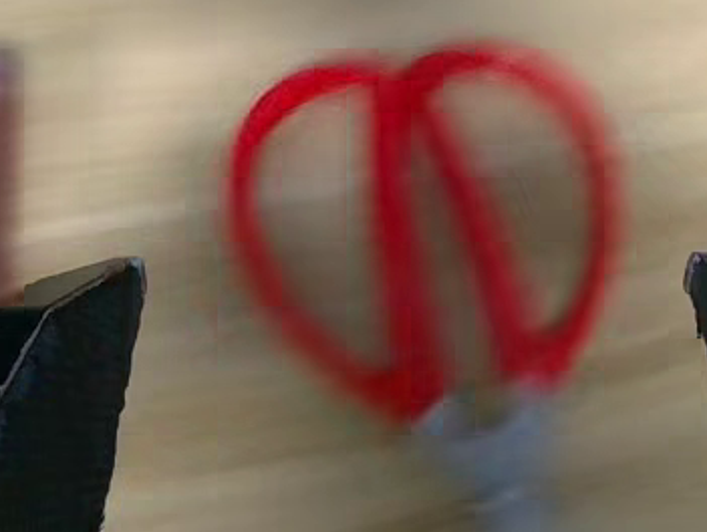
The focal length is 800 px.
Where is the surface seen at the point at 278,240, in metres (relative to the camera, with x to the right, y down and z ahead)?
(-0.017, -0.005, 0.178)

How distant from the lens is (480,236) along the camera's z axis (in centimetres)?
18.0

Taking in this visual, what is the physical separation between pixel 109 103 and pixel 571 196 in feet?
0.365

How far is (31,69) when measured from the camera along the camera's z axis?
7.29 inches

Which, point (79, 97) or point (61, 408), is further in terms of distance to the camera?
point (79, 97)

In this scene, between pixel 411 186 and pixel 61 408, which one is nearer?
pixel 61 408

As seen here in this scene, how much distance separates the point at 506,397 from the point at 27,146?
0.122 m

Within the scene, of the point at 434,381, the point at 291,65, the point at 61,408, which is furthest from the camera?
the point at 291,65

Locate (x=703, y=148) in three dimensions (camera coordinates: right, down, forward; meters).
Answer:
(0.086, -0.029, 0.194)

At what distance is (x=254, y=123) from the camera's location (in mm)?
181

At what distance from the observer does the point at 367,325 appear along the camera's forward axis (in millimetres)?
175

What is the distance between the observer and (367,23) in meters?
0.196

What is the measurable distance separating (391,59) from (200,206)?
0.196 feet

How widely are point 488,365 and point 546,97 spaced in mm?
69

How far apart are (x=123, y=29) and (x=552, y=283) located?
0.392 ft

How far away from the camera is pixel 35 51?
0.187m

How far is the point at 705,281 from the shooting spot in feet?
0.331

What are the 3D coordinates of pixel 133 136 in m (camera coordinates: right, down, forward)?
(-0.052, -0.030, 0.182)

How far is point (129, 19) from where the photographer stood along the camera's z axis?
0.191 meters

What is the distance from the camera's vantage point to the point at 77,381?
8.0 centimetres

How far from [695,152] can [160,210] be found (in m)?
0.130

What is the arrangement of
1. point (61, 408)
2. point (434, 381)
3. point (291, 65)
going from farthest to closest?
1. point (291, 65)
2. point (434, 381)
3. point (61, 408)

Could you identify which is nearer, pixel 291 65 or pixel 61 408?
pixel 61 408
